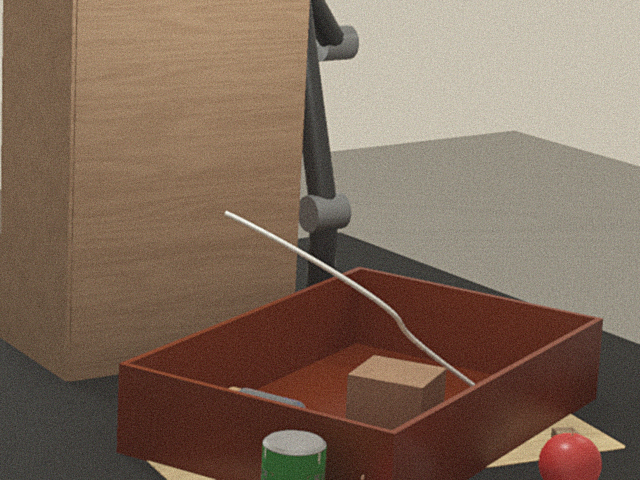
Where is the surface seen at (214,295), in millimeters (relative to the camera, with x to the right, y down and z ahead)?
(-153, 81, 2974)

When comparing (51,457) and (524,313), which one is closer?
(51,457)

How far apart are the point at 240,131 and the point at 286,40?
14.6 cm

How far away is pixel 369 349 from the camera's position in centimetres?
307.9

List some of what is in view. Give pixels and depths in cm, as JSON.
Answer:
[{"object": "box", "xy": [393, 391], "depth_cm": 266.0}]

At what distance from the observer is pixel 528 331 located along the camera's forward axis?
2.947m

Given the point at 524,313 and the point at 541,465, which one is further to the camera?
the point at 524,313

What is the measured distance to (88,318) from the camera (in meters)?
2.868

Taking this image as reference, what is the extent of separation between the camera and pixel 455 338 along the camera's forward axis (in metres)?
3.013

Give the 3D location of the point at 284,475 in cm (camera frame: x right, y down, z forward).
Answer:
(-4.1, 27.1, 235.5)

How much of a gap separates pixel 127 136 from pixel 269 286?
0.344 meters

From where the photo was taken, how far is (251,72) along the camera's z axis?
2916 millimetres

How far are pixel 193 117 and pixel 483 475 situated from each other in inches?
26.32

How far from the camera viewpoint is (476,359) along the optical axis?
300.1 cm

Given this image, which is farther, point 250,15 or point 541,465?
point 250,15

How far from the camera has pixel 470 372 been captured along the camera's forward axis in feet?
9.833

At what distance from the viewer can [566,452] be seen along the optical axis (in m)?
2.530

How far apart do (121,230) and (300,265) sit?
2.321 ft
